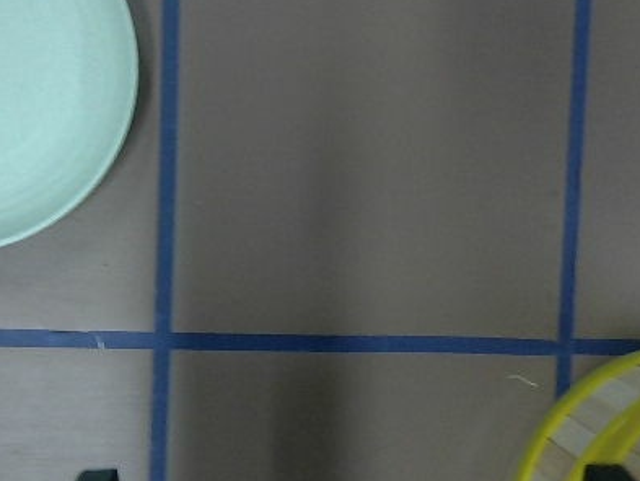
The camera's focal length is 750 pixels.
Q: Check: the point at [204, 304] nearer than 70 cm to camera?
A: Yes
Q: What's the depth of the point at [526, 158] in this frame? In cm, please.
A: 45.5 cm
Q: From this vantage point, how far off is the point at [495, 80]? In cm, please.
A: 44.8 cm
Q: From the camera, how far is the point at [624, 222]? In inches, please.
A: 18.4 in
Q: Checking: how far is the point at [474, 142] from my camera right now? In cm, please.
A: 44.9 cm
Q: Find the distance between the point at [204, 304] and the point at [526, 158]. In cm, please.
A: 21.0 cm
